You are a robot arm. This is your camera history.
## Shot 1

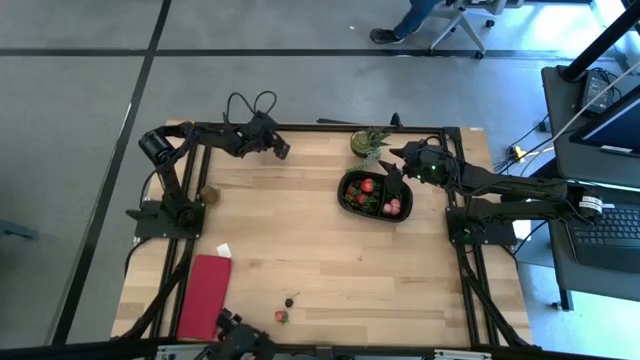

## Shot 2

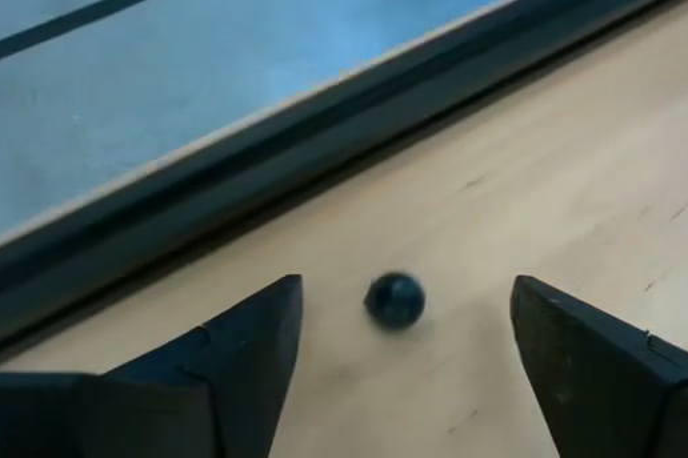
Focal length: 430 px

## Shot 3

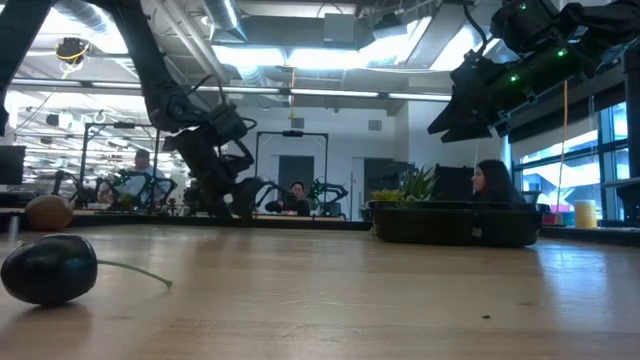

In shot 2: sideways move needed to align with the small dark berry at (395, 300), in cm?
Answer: 0.2 centimetres to the left
